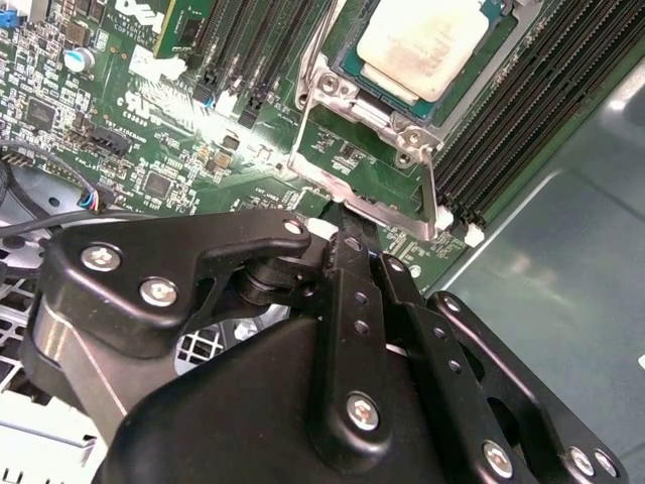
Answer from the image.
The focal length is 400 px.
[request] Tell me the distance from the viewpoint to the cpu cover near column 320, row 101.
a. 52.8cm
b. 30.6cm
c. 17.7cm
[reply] c.
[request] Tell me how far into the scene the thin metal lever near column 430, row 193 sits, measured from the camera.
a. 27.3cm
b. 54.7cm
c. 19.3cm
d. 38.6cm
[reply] c.
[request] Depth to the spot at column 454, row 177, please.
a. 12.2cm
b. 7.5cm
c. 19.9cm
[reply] c.
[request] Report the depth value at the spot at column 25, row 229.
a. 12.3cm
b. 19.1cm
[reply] b.
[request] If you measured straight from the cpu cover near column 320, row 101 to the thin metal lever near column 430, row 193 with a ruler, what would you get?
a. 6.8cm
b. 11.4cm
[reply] a.
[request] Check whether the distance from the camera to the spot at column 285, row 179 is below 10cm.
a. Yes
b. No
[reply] b.
